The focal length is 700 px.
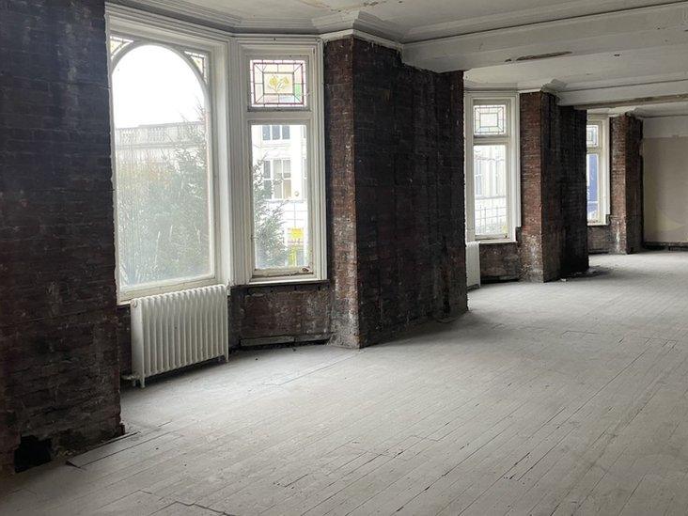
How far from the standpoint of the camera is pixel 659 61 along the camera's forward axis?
8.72m

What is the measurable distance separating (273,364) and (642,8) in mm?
4537

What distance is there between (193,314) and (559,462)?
11.4 ft

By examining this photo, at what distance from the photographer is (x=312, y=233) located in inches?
280

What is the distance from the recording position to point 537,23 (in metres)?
6.50

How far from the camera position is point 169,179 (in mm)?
6243

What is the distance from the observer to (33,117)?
403 cm

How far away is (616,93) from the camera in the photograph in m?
11.2

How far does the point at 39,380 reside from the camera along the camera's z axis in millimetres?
4085

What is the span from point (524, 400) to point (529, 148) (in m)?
7.11

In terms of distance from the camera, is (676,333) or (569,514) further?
(676,333)

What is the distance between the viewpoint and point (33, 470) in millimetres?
4041

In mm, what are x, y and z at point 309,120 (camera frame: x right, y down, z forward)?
(-340, -1369, 6980)

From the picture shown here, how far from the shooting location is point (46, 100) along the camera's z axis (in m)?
4.10

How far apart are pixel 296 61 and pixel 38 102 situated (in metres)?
3.34

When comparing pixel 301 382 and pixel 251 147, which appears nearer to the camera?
pixel 301 382

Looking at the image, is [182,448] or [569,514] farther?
[182,448]

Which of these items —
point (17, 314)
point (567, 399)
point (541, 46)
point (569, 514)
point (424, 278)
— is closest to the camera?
point (569, 514)

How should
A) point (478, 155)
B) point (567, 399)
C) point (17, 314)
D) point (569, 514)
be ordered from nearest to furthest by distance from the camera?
point (569, 514), point (17, 314), point (567, 399), point (478, 155)

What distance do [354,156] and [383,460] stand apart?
11.8 ft

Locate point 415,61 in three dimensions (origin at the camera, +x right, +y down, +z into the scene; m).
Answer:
(0.77, -2.10, 7.46)

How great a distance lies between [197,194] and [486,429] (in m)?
3.48

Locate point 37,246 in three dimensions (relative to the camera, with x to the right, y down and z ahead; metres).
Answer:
(-1.76, -0.06, 4.06)
